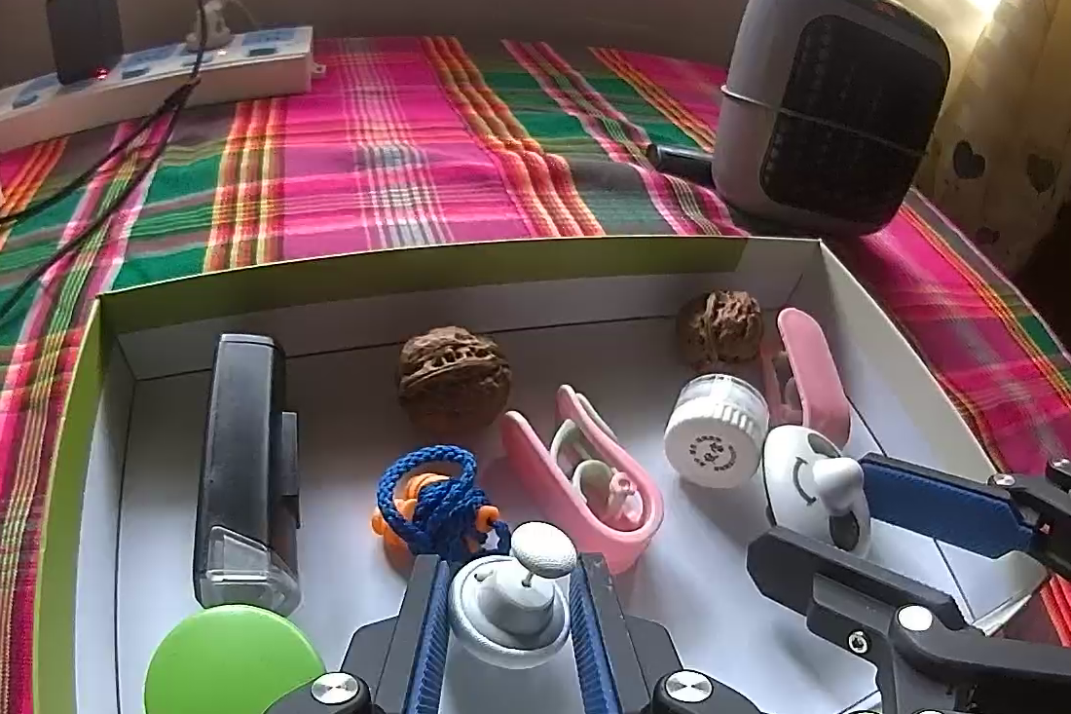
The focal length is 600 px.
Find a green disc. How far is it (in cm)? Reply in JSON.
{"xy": [227, 664], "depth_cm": 8.6}
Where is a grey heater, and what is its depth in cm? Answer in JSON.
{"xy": [830, 90], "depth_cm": 21.0}
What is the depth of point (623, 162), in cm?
28.6
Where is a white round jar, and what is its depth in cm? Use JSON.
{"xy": [714, 431], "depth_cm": 14.7}
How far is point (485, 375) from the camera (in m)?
0.151
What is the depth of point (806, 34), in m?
0.193
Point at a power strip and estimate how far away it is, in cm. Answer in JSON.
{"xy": [149, 85], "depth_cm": 26.6}
